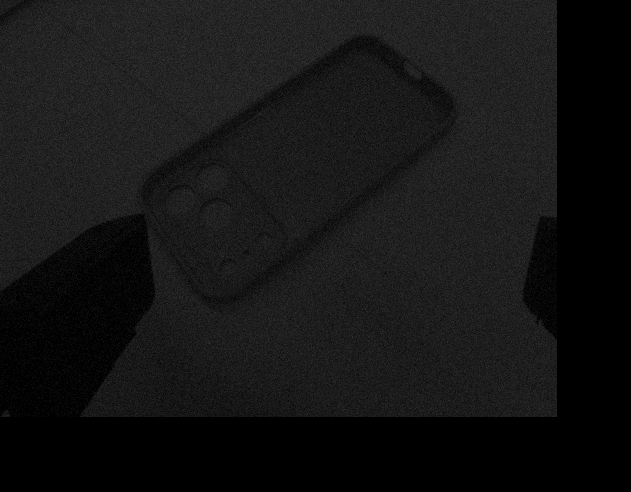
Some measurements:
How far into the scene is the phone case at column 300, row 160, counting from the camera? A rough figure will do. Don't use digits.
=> Nineteen centimetres
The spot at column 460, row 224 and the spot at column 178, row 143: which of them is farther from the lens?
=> The spot at column 178, row 143
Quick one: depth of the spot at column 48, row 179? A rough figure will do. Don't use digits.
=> Twenty-one centimetres
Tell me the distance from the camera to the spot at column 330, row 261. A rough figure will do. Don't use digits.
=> Seventeen centimetres
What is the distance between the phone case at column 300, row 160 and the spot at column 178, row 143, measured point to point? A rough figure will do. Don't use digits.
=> Seven centimetres
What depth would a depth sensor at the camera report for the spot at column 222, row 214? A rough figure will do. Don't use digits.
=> Nineteen centimetres
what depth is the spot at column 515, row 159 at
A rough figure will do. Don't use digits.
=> Eighteen centimetres
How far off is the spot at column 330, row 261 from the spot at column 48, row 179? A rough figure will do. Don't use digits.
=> Sixteen centimetres
